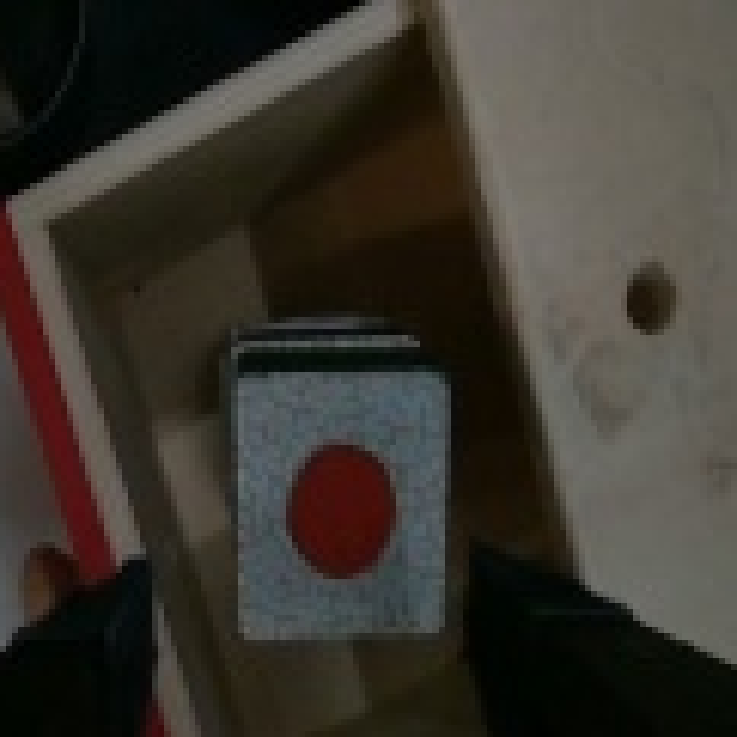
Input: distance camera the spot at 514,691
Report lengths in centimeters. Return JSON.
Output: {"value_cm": 12.6}
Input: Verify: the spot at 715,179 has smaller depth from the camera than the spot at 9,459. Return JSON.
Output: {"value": true}
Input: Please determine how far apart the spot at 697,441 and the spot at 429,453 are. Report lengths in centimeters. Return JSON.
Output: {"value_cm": 4.5}
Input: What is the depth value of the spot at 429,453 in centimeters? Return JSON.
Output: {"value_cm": 17.4}
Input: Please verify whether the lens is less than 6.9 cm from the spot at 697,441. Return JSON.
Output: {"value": false}
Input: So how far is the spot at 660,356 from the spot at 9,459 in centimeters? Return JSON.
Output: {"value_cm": 17.5}
